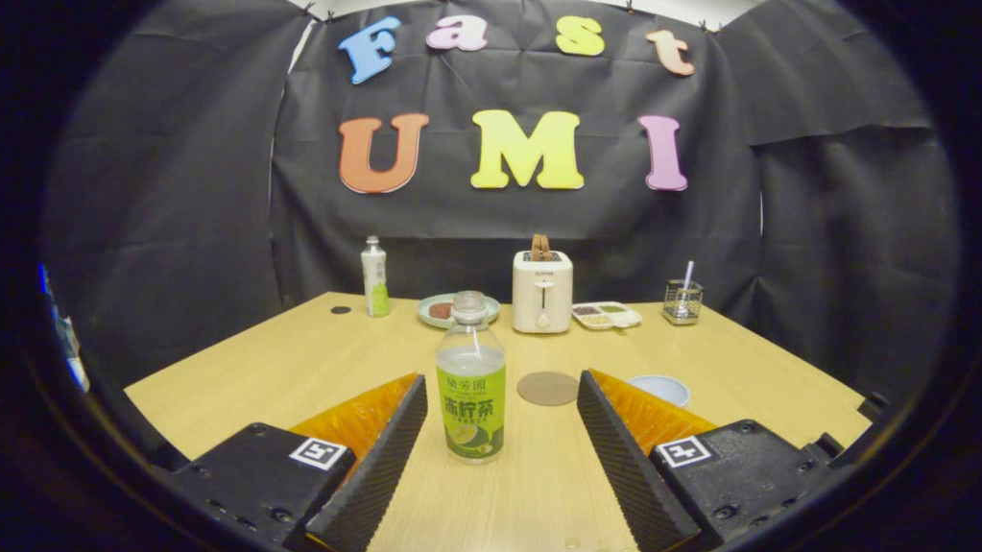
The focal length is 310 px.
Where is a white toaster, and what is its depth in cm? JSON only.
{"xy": [540, 276], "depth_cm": 59.1}
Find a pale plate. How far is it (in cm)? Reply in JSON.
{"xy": [443, 297], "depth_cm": 77.2}
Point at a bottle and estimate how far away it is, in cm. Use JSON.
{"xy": [468, 352], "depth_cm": 22.0}
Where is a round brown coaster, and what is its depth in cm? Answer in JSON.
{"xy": [545, 388], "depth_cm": 39.9}
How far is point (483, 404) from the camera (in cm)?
22.0
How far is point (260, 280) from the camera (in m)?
0.737
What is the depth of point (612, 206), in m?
0.902
